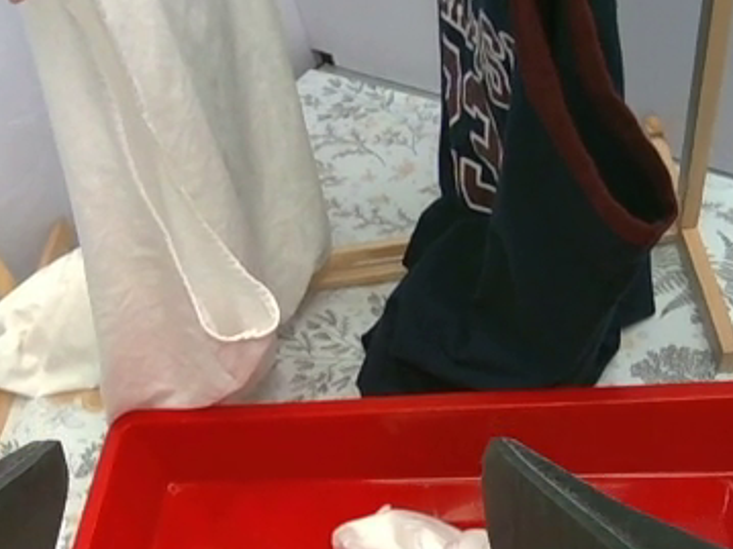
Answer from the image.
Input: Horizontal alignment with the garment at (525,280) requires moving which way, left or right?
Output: right
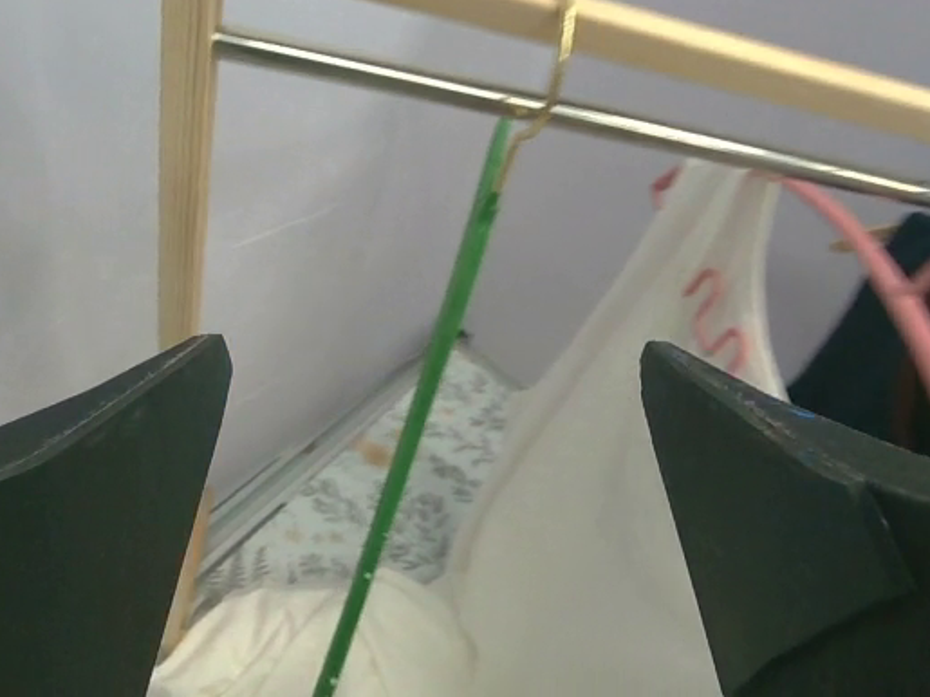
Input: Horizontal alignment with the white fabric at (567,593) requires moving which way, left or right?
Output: right
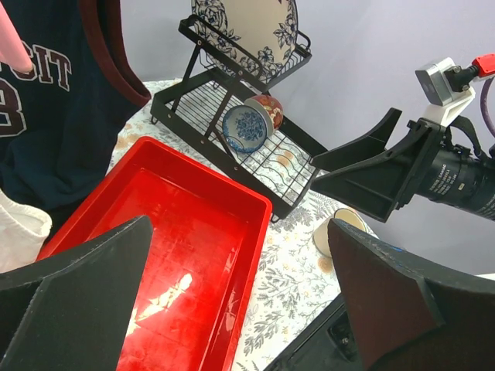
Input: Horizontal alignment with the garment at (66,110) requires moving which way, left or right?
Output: left
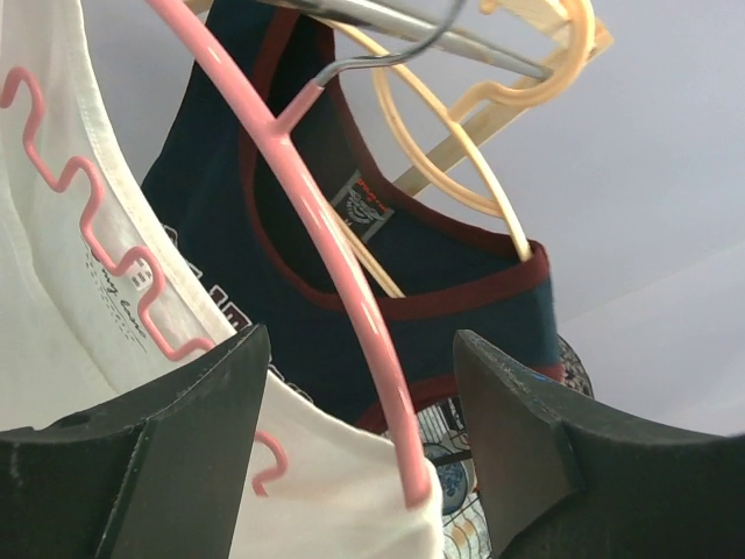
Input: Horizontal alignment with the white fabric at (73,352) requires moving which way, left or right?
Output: left
